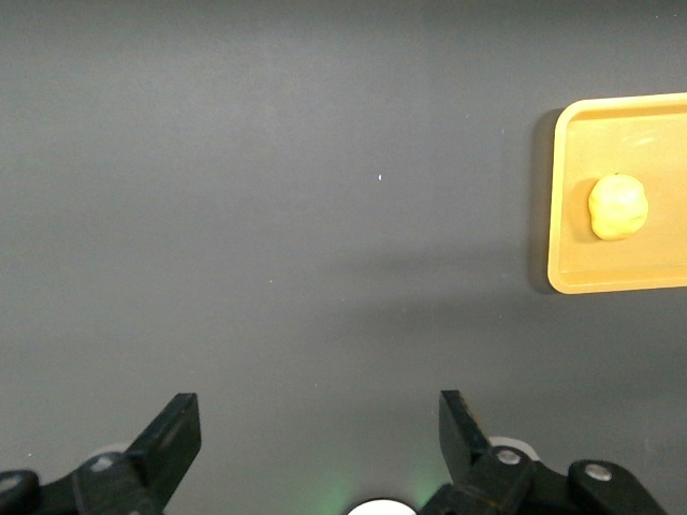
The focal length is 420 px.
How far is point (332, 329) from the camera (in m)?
0.64
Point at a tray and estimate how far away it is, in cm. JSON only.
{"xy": [633, 136], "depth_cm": 56.6}
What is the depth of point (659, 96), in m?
0.53
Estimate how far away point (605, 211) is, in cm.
55.7
